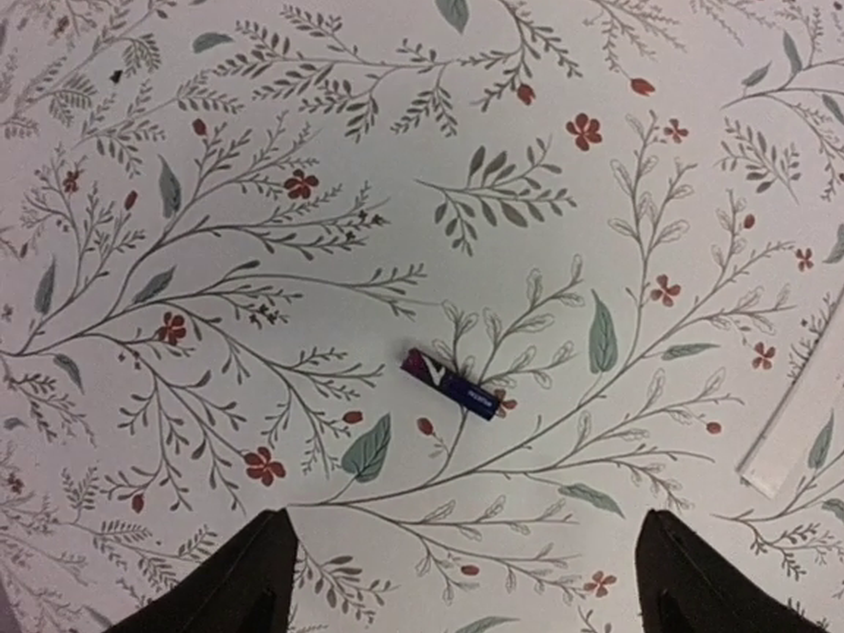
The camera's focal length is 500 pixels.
> How far must the arm move sideways so the gripper is aligned with the white strip at pixel (780, 450)? Answer in cm. Roughly is fine.
15 to the right
> Need depth of the white strip at pixel (780, 450) from the camera. Answer in cm. Roughly is fine.
20
